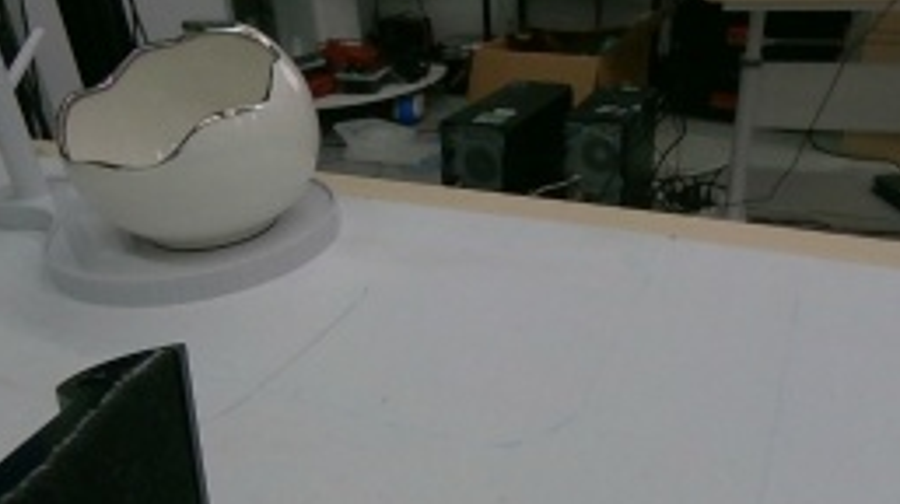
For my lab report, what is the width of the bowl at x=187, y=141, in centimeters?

12.6

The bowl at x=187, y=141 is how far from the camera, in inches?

14.2

